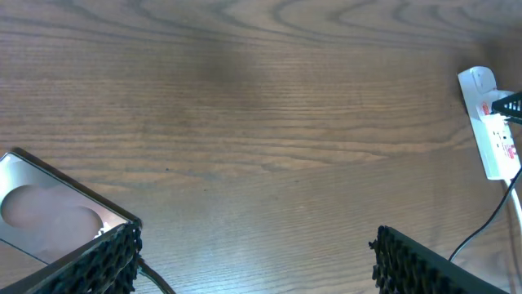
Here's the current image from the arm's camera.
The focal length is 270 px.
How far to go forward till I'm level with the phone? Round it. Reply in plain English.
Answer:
The approach-axis offset between the TCP and the phone is 0.15 m.
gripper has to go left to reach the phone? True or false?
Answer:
True
